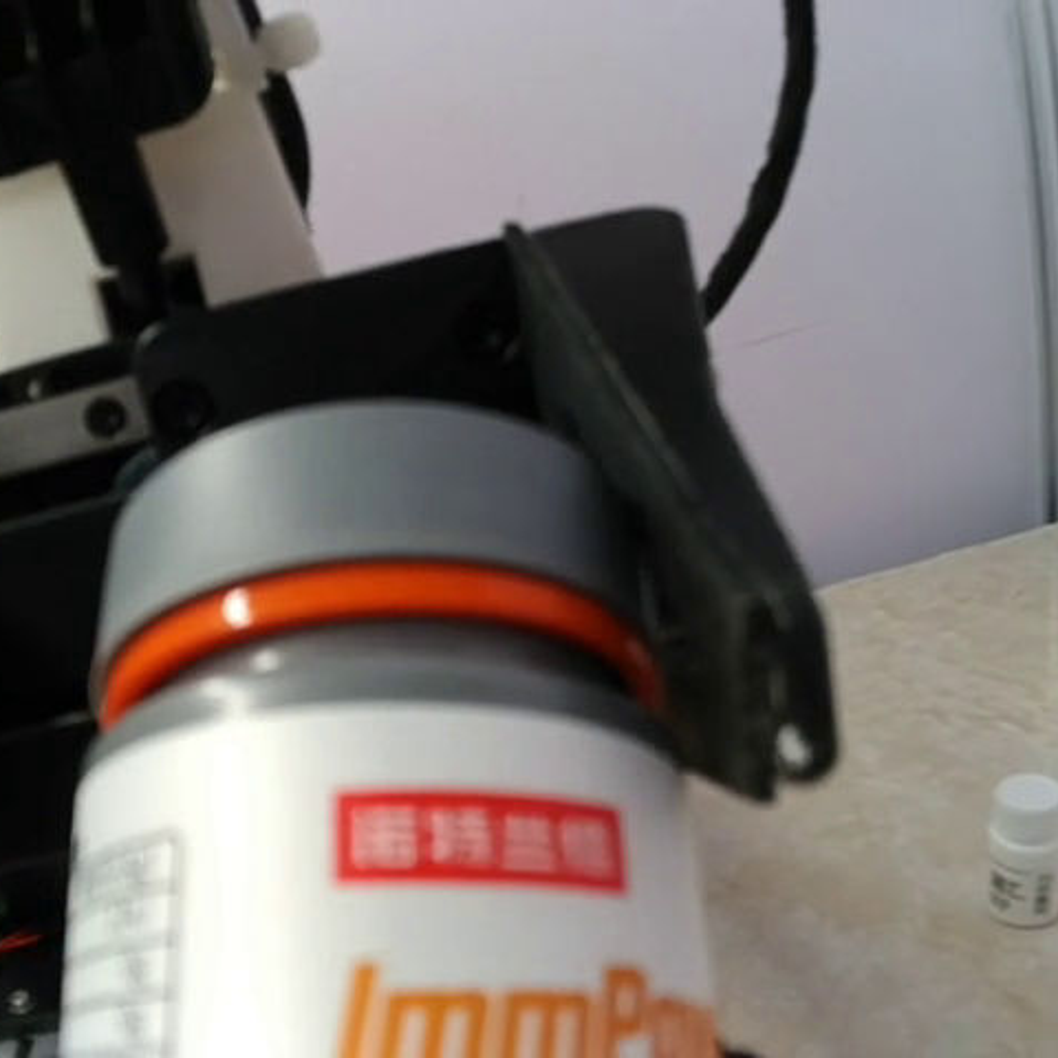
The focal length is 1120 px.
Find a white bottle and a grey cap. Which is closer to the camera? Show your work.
White bottle: at (1023, 832), depth ≈ 40.6 cm
Grey cap: at (378, 479), depth ≈ 8.3 cm
Comparison: 8.3 < 40.6
Answer: grey cap
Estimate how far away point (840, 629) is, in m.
0.709
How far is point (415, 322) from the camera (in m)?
0.140
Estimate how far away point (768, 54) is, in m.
0.714
